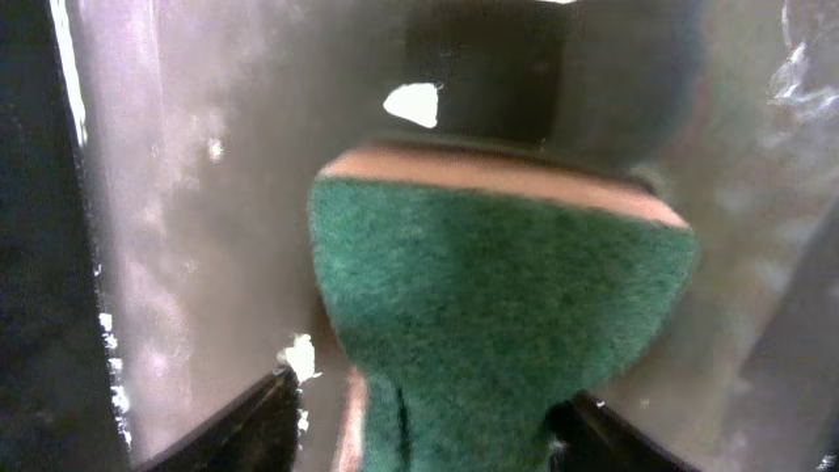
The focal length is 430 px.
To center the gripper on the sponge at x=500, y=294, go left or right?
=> right
